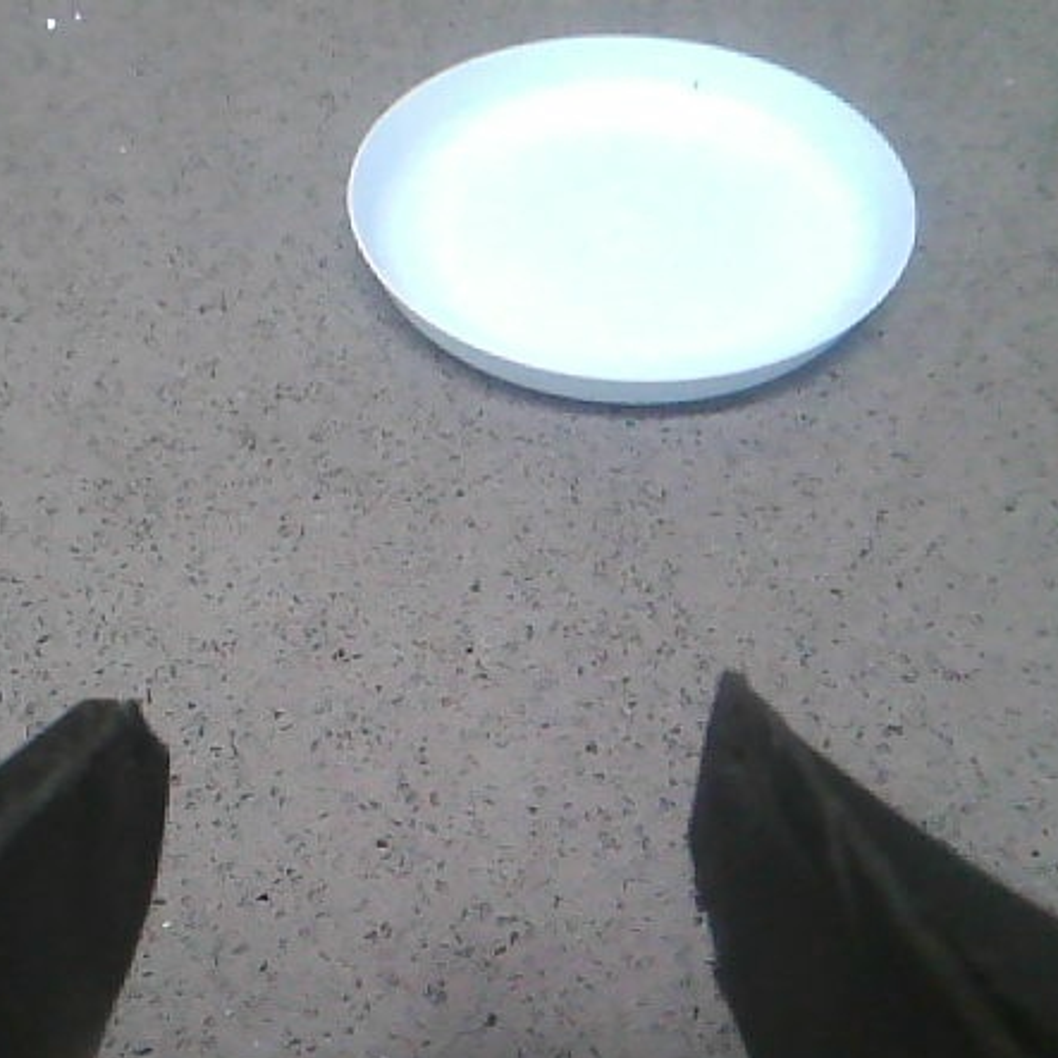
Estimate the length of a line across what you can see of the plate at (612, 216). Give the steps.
Physical size: about 18.0 cm
Edges: (352, 219), (915, 219)
Apparent size = 915 - 352 = 563 px
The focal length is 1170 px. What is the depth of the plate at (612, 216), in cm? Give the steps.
Depth = focal length * physical size / apparent size = 1170 * 18.0 / 563 = 37.4 cm
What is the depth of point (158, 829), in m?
0.114
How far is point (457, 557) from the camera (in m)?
0.319
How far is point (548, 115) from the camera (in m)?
0.442
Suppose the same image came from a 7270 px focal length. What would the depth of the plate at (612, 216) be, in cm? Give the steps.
Depth = focal length * physical size / apparent size = 7270 * 18.0 / 563 = 232.4 cm
